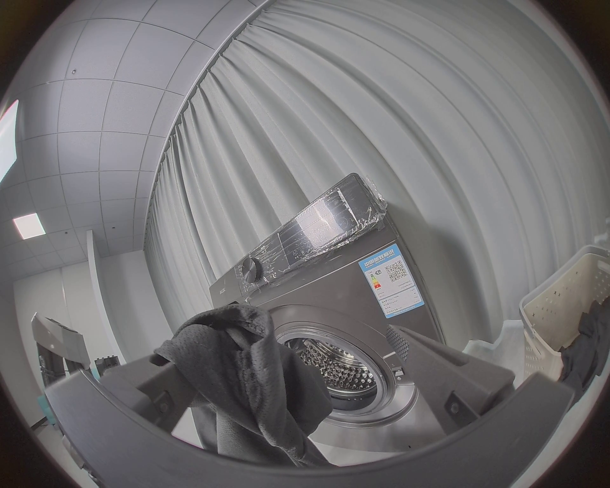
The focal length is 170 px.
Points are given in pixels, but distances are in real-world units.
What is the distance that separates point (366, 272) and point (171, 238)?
226.7 centimetres

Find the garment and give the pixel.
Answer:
(248, 375)

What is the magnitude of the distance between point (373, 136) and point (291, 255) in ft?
2.123

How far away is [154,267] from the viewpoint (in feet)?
8.410

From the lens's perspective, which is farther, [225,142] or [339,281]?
[225,142]

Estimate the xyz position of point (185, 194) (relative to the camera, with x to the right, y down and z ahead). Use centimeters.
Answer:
(-117.4, -48.7, 136.0)

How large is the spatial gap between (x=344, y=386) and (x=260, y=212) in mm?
917

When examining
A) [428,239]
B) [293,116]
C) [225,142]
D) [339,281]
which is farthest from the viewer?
[225,142]

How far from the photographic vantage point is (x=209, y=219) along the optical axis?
1.192 metres

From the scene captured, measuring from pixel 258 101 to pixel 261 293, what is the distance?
1091mm

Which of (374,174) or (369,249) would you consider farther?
(374,174)

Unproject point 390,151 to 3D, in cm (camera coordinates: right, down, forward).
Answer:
(34.8, -38.1, 57.6)

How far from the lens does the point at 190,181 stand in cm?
127.1

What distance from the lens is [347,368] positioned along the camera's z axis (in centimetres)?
53.2

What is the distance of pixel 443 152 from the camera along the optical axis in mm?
486

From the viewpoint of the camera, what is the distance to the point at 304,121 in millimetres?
747

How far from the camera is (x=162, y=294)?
2.558 m

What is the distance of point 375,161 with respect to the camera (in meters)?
0.595
